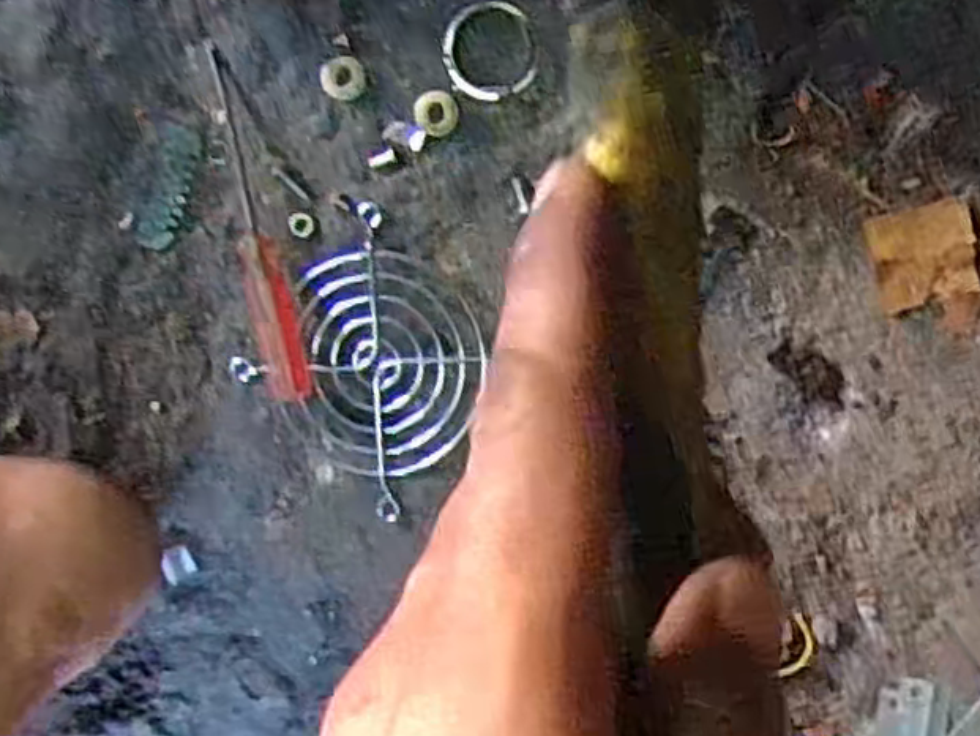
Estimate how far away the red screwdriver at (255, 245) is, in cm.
36.6
